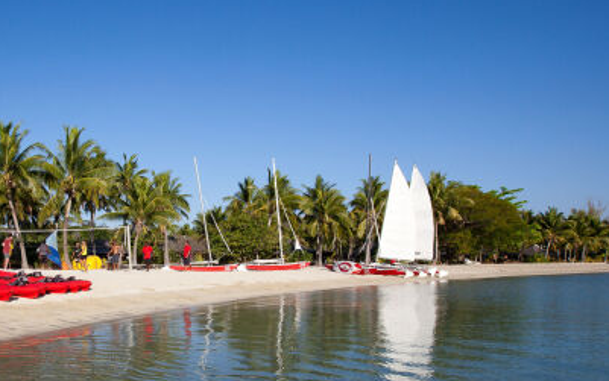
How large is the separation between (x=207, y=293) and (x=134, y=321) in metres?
9.68

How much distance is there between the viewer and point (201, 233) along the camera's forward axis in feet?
169

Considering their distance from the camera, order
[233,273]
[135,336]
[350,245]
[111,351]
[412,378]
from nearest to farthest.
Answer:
1. [412,378]
2. [111,351]
3. [135,336]
4. [233,273]
5. [350,245]

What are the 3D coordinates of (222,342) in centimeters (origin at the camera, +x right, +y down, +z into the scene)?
(-174, 322, 1311)

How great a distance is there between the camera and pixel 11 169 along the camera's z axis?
32546 mm

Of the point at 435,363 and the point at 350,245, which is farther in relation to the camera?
the point at 350,245

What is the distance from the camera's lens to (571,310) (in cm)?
2227

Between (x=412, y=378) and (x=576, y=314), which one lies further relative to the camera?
(x=576, y=314)

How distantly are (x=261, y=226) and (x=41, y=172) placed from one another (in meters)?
17.4

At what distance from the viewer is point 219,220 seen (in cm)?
5039

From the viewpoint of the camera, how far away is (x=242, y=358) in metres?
11.1

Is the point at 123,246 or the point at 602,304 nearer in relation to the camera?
the point at 602,304

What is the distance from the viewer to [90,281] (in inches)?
911

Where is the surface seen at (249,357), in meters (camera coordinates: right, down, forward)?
(-1.00, 3.05, 11.32)

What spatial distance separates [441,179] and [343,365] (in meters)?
53.6

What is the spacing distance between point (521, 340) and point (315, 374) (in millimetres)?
6278

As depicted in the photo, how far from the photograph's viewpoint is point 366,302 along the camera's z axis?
968 inches

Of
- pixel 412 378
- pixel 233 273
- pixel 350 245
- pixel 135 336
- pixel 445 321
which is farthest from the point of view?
pixel 350 245

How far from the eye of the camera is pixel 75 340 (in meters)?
13.1

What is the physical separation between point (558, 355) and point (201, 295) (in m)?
16.4

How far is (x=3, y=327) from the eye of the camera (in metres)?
14.1

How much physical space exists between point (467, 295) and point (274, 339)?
59.2 ft

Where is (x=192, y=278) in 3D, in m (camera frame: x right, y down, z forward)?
(-5.60, 4.39, 30.81)
